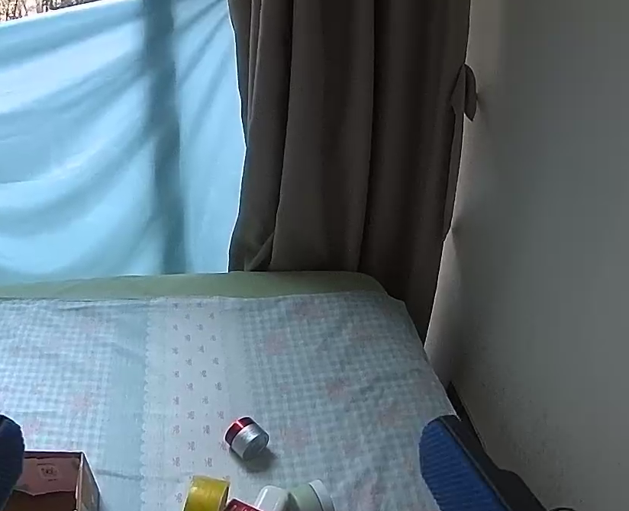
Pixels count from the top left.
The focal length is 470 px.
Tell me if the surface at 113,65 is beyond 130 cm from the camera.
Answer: no
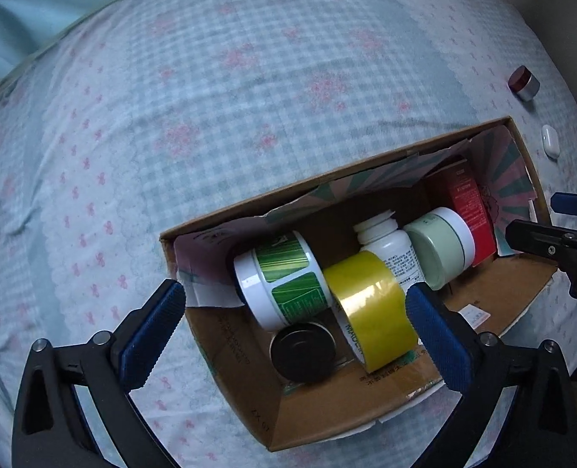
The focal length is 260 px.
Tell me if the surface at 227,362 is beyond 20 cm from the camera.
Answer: no
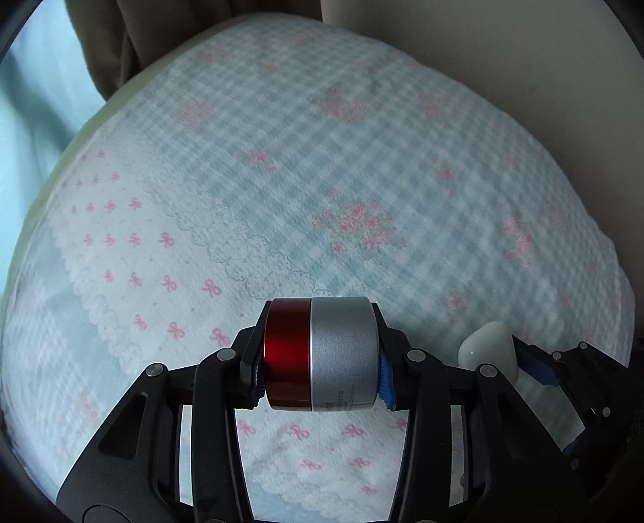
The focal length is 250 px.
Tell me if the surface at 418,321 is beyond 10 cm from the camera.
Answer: yes
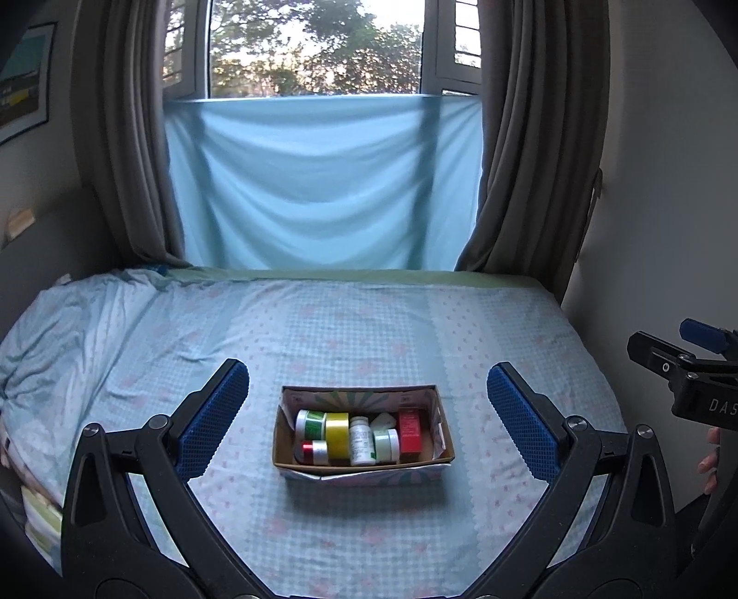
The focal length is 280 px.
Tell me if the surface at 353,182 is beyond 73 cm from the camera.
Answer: yes
